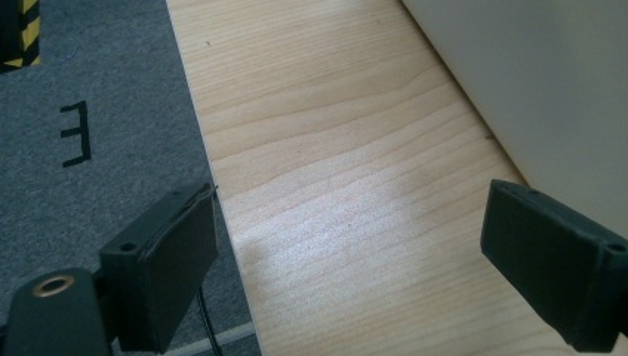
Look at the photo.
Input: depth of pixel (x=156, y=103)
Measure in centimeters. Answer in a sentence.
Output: Along the camera's viewing axis, pixel (x=156, y=103) is 88.5 cm out.
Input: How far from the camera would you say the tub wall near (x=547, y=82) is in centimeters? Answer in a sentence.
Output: In this image, the depth of the tub wall near (x=547, y=82) is roughly 10.2 cm.
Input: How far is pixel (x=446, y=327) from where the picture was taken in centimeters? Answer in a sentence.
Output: In camera coordinates, pixel (x=446, y=327) has a depth of 11.4 cm.
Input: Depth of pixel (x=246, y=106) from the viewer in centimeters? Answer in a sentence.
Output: Pixel (x=246, y=106) is at a depth of 15.3 cm.
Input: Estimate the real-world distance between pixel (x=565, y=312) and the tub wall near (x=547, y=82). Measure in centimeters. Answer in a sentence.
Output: The tub wall near (x=547, y=82) lies at a distance from pixel (x=565, y=312) of about 7.1 cm.
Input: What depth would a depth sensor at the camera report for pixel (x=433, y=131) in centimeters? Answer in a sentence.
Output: Pixel (x=433, y=131) has a depth from the camera of 14.7 cm.
